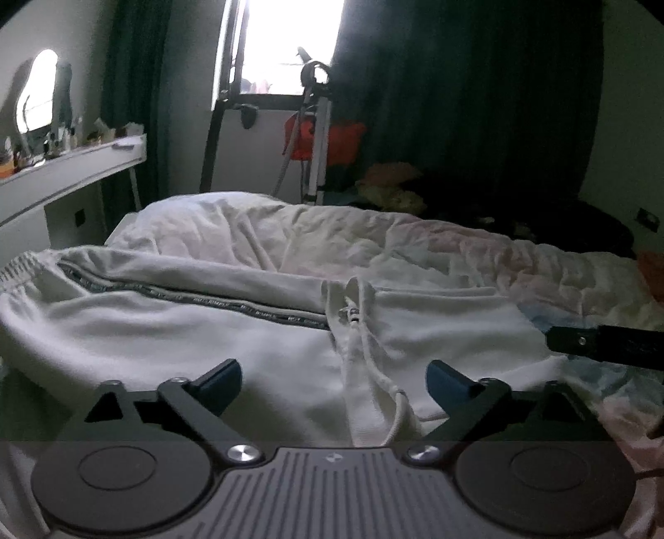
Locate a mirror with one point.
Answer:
(40, 93)

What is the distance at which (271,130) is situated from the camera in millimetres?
1570

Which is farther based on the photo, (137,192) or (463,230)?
(137,192)

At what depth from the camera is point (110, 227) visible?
1631 mm

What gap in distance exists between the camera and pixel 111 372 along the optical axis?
0.196m

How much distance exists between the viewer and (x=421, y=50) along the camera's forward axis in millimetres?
1224

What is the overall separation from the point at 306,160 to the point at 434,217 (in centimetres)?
59.7

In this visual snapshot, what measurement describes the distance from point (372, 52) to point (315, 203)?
0.891 meters

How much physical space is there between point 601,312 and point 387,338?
579 mm

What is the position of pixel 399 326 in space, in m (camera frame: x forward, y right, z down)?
(0.348, 0.071, 0.043)

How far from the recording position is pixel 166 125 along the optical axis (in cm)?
150.2

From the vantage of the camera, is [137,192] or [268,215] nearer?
[268,215]

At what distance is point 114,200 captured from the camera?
5.080ft

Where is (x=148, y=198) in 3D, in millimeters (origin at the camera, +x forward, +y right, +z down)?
(1625, -1183, -563)

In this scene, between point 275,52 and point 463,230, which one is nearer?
point 463,230

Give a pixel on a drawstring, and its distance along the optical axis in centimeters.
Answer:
[371, 364], 25.9 centimeters

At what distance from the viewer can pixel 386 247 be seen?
0.606 metres

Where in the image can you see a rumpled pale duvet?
[332, 236]

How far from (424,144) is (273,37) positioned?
1140mm

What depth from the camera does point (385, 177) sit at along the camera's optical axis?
143.4 centimetres
